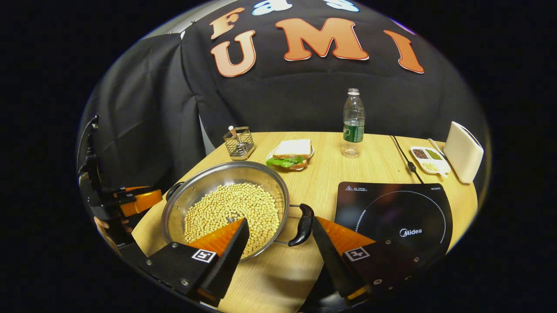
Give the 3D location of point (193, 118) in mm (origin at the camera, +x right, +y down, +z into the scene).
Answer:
(-531, -286, 701)

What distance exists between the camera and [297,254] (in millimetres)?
190

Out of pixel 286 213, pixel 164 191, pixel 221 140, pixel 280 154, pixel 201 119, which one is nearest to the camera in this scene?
pixel 286 213

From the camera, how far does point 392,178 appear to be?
28.6 centimetres

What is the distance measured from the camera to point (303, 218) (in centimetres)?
18.1

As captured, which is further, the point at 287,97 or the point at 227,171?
the point at 287,97

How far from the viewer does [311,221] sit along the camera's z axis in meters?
0.175

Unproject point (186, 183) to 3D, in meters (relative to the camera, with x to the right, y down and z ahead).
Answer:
(-0.226, 0.064, 0.276)

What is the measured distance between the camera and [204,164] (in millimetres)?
513

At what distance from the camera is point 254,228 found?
0.237m

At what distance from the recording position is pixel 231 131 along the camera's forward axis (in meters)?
0.385

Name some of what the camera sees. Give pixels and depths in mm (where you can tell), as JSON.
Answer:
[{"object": "white box", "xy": [463, 152]}, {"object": "plate", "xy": [270, 156]}, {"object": "cable", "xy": [405, 158]}, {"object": "pot", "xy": [218, 176], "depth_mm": 329}, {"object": "wire utensil holder", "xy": [238, 141]}, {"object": "black induction cooktop", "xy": [392, 213], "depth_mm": 164}]

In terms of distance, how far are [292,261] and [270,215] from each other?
0.372 feet

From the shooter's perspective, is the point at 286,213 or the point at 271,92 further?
the point at 271,92

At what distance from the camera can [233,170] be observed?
33.1cm

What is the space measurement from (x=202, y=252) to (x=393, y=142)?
2.127 ft

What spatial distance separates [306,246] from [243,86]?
2.542 ft

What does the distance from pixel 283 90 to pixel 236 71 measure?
0.909ft
